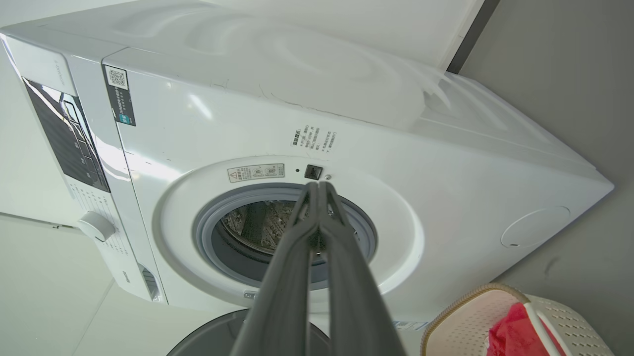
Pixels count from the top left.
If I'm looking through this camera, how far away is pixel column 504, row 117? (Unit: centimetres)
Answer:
47.8 centimetres
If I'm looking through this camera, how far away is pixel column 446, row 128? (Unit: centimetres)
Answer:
33.4 centimetres
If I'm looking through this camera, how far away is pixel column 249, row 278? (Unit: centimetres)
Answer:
55.1 centimetres
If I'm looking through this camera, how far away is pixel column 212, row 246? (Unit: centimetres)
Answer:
47.3 centimetres
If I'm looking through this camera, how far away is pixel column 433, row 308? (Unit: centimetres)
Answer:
61.6 centimetres
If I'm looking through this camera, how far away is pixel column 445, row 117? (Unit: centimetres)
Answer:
37.1 centimetres
